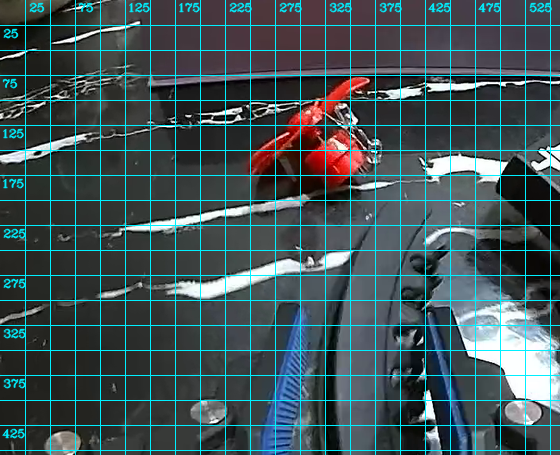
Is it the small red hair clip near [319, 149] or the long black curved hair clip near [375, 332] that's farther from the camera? Out of the small red hair clip near [319, 149] and the long black curved hair clip near [375, 332], the one further from the camera is the small red hair clip.
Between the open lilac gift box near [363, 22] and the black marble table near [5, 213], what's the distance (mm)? The real-world distance between the open lilac gift box near [363, 22] and the black marble table near [5, 213] is approximately 177 mm.
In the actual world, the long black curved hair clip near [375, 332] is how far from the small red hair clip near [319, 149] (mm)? The 3D distance between the long black curved hair clip near [375, 332] and the small red hair clip near [319, 149] comes to 68 mm.
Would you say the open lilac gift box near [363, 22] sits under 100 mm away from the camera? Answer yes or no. no
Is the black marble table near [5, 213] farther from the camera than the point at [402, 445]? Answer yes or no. yes
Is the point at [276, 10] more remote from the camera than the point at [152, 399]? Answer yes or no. yes
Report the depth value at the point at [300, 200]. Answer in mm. The range from the camera to the point at [300, 200] is 181 mm.
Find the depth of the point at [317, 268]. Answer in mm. The camera sees the point at [317, 268] at a depth of 164 mm.
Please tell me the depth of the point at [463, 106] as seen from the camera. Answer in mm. In this image, the depth of the point at [463, 106] is roughly 206 mm.
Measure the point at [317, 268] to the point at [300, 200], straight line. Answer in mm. A straight line from the point at [317, 268] to the point at [300, 200] would be 30 mm long.
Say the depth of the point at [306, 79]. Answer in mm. The point at [306, 79] is at a depth of 223 mm.
